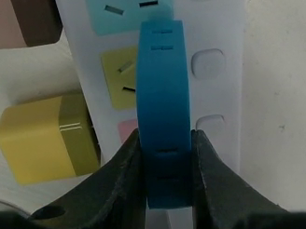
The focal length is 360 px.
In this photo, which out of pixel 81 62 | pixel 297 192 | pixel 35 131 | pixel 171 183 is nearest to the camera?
pixel 171 183

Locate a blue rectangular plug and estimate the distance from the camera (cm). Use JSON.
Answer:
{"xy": [164, 81], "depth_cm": 11.5}

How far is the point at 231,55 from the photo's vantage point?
163 mm

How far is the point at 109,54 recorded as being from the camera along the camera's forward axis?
6.10 inches

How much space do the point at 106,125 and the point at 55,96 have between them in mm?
55

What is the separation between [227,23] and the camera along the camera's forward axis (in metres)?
0.153

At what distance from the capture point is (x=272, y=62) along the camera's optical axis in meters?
0.222

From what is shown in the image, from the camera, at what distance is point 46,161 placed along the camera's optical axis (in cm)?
20.2

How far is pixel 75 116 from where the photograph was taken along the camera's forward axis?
7.67 inches

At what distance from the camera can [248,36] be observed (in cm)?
20.9

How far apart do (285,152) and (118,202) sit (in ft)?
0.724

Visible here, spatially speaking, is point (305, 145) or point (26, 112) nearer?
point (26, 112)

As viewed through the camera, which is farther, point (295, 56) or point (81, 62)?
point (295, 56)

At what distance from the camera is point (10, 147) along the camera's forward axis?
0.640 feet

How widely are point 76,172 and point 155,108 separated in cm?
10.7

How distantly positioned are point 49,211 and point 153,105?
0.163 ft

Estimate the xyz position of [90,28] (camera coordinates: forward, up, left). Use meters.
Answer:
(0.147, 0.035, 0.025)

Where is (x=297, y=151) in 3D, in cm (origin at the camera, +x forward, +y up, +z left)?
(27.6, -2.9, -11.2)
